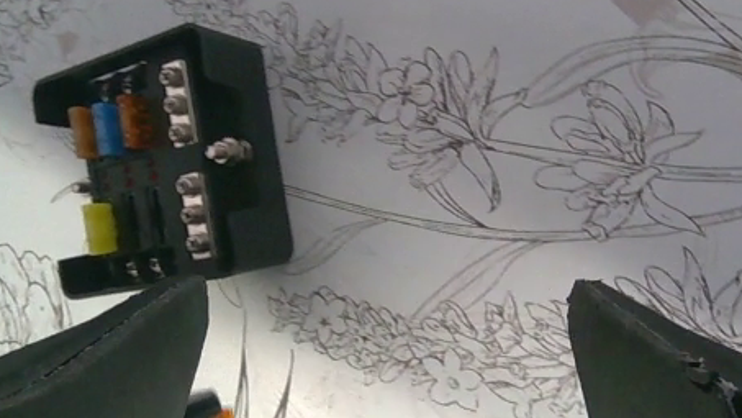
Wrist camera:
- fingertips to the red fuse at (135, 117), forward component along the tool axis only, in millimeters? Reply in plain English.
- Along where the gripper points, the separation between its tips and the red fuse at (135, 117) is 91 millimeters.
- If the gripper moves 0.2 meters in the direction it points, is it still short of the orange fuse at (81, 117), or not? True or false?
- false
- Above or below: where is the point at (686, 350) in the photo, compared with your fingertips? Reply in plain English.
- In the photo, the point at (686, 350) is below the fingertips.
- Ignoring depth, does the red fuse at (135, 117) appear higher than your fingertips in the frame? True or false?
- True.
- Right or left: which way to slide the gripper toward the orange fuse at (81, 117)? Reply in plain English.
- In this image, the orange fuse at (81, 117) sits on the gripper's left.
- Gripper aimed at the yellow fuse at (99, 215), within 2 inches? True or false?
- false
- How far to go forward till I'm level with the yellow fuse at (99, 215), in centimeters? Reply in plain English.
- Along the tool axis, the yellow fuse at (99, 215) sits beyond the tool tip by 7.0 centimeters.
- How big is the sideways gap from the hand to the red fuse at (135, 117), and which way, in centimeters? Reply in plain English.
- Measured left/right from the fingertips, the red fuse at (135, 117) sits 8.7 centimeters to the left.
